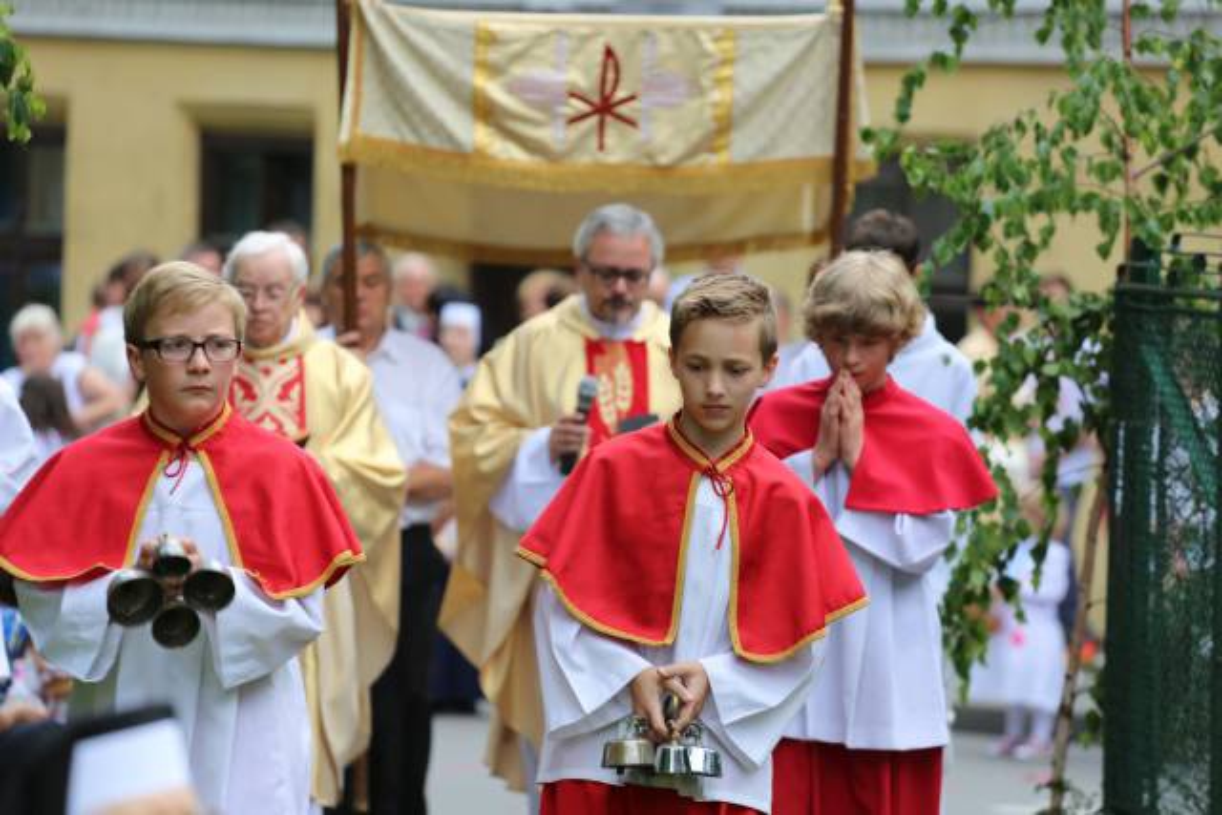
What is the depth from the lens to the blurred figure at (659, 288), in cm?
1582.0
